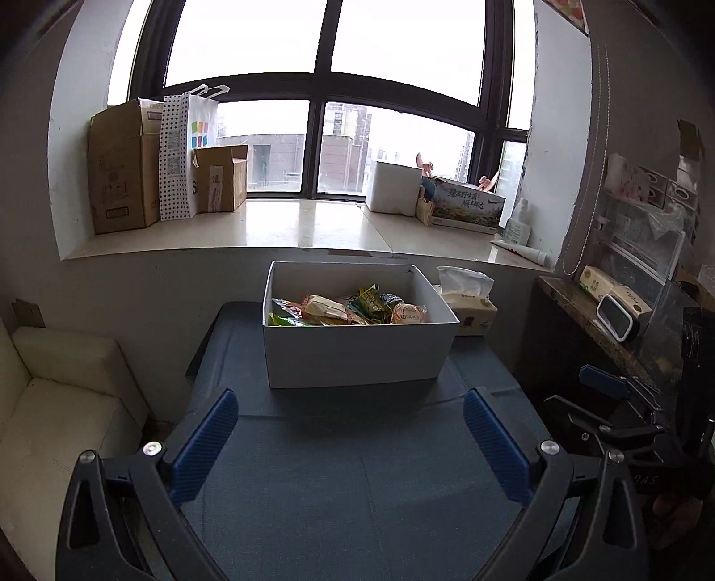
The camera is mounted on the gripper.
Is the spot at pixel (477, 173) nearer the camera than the spot at pixel (428, 359), or is it the reverse?
1: the spot at pixel (428, 359)
2: the spot at pixel (477, 173)
1

Is the spot at pixel (531, 322) nearer the camera than the spot at pixel (286, 475), or is it the reverse?
1: the spot at pixel (531, 322)
2: the spot at pixel (286, 475)
2

Is the spot at pixel (317, 529) nearer the camera than the spot at pixel (446, 162), or is it the reverse?
1: the spot at pixel (446, 162)
2: the spot at pixel (317, 529)
2

Estimate the distance from the camera to the spot at pixel (473, 328).
1: 22.2 in
2: 38.7 in
1

Between the spot at pixel (473, 328) and the spot at pixel (286, 475), what's the distance?
1: 10.7 in
2: 18.6 in
2

